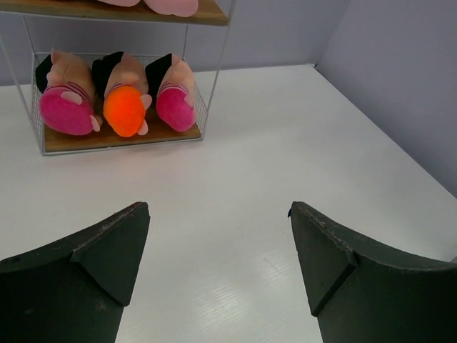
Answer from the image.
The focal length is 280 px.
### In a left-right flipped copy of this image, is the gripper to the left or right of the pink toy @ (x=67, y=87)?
left

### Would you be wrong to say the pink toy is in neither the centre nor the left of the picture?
yes

